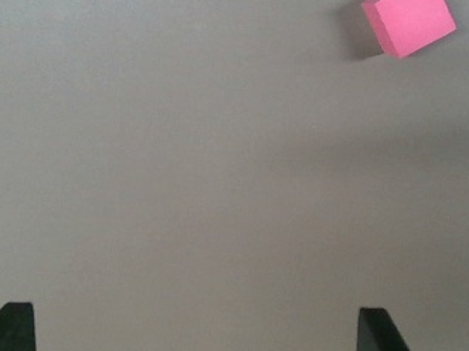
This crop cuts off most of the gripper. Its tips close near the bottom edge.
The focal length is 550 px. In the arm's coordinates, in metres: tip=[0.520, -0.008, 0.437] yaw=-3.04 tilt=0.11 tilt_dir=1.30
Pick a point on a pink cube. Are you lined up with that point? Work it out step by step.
Pink cube: at (407, 14)
Where the gripper would land: (237, 111)
Error right in the picture ≈ 0.162 m
Error up in the picture ≈ 0.098 m
Picture right, in the arm's axes = (cos(yaw), sin(yaw)) = (cos(-3.04), sin(-3.04)) = (-0.995, -0.101)
Picture up, in the arm's axes = (-sin(yaw), cos(yaw)) = (0.101, -0.995)
Move = error right · picture right + error up · picture up = 0.162 · (-0.995, -0.101) + 0.098 · (0.101, -0.995) = (-0.151, -0.114) m
Goal = tip + move = (0.520, -0.008) + (-0.151, -0.114) = (0.369, -0.122) m
Distance to move = √((-0.151)² + (-0.114)²) = 0.189 m
Lined up (within 0.02 m)? 0.189 ≥ 0.02, so no
